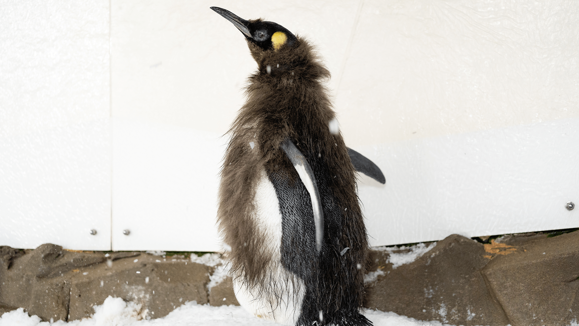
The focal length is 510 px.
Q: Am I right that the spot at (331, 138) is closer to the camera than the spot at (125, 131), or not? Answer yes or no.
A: yes
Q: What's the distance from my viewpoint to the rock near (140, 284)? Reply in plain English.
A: The rock near (140, 284) sits about 1.36 m away.
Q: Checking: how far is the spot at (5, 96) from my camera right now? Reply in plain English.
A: It's roughly 1.54 m from the lens.
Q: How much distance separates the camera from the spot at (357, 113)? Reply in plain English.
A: It's about 1.40 m away.
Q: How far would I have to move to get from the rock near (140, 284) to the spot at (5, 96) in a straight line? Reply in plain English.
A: I get 0.72 m.
